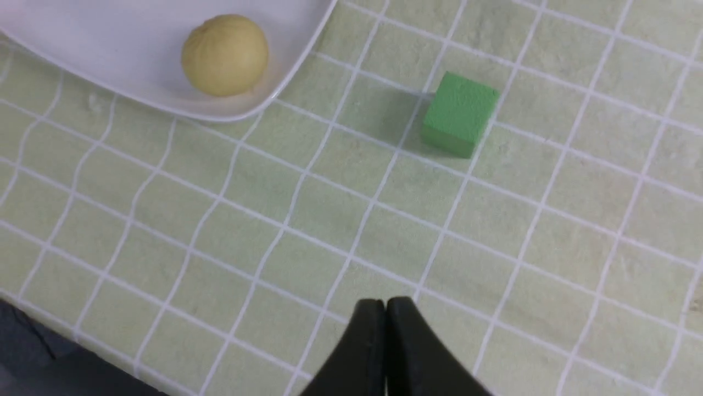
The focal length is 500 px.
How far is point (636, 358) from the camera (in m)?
0.292
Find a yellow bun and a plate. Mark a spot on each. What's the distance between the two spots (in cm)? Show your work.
Yellow bun: pixel (226, 47), depth ≈ 30.5 cm
Plate: pixel (111, 40), depth ≈ 36.1 cm
Gap across the image ≈ 10.1 cm
Depth gap = 36.1 - 30.5 = 5.6 cm
Distance = sqrt(gap across the image^2 + depth gap^2) = sqrt(10.1^2 + 5.6^2) = 11.5 cm
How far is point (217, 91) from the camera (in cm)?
31.8
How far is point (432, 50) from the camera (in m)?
0.338
